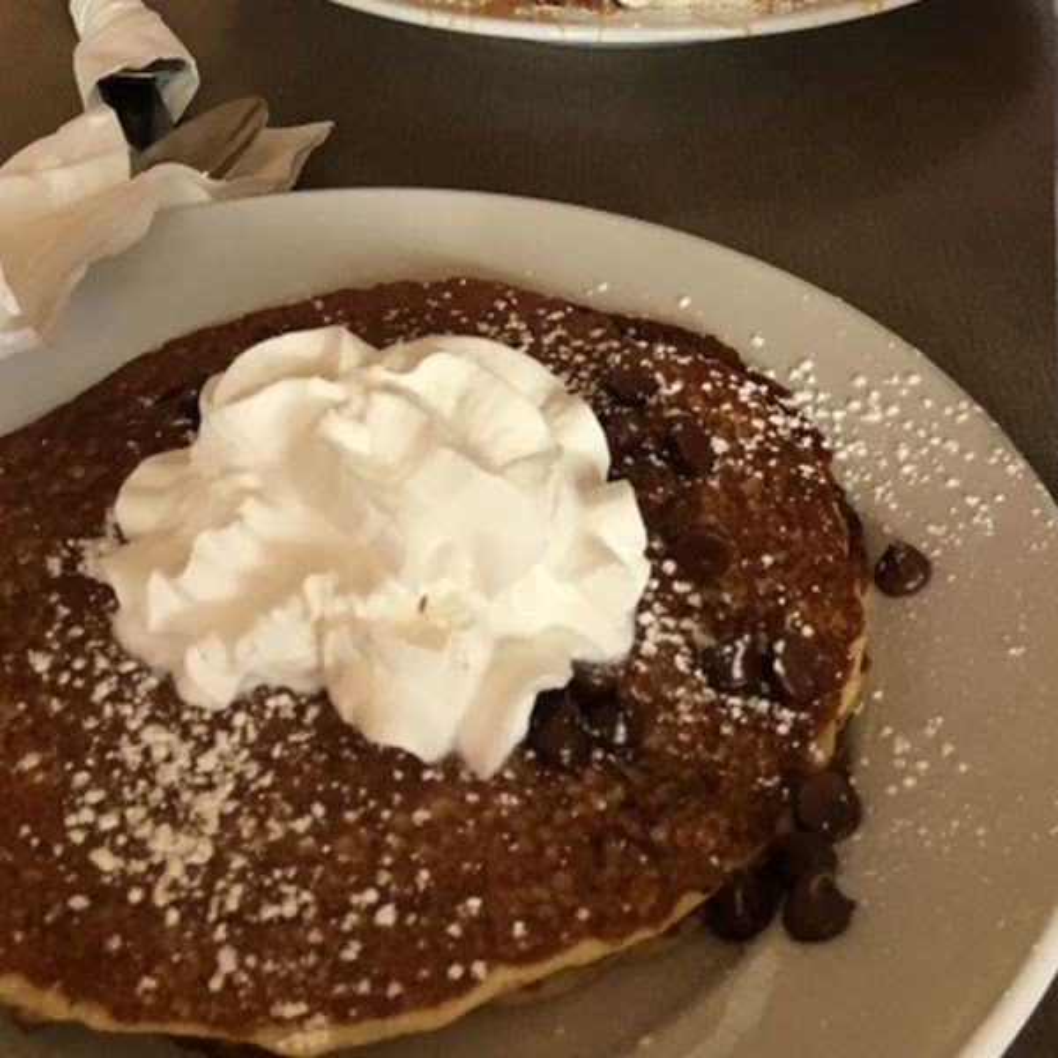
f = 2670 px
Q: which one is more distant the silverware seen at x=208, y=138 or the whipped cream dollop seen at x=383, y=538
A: the silverware
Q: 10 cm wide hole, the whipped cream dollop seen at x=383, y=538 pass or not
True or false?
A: true
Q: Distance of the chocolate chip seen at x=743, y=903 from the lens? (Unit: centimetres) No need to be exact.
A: 40 cm
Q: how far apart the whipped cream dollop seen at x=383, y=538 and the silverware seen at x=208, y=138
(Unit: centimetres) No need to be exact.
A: 18 cm
